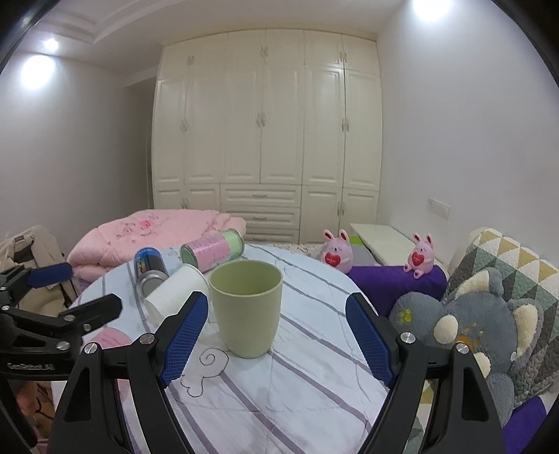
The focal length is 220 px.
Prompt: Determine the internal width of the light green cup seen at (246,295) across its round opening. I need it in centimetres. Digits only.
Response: 7.2

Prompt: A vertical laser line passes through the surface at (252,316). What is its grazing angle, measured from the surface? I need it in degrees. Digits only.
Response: 4

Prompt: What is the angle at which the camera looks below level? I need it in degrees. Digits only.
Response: 16

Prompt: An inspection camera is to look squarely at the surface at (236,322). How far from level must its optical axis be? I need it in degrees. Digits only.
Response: 4

